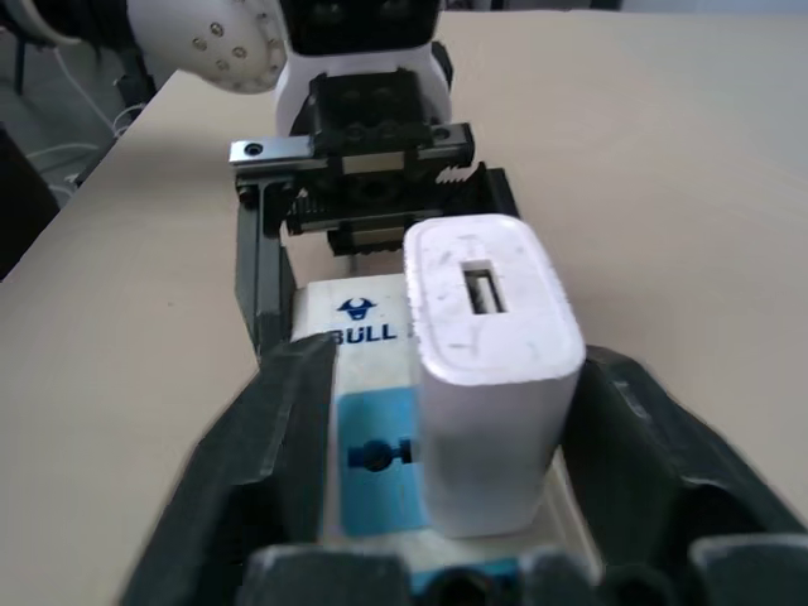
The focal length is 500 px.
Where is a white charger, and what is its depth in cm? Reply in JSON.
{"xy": [495, 327], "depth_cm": 7.9}
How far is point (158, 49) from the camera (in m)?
0.224
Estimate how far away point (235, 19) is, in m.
0.206
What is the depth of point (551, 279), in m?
0.085
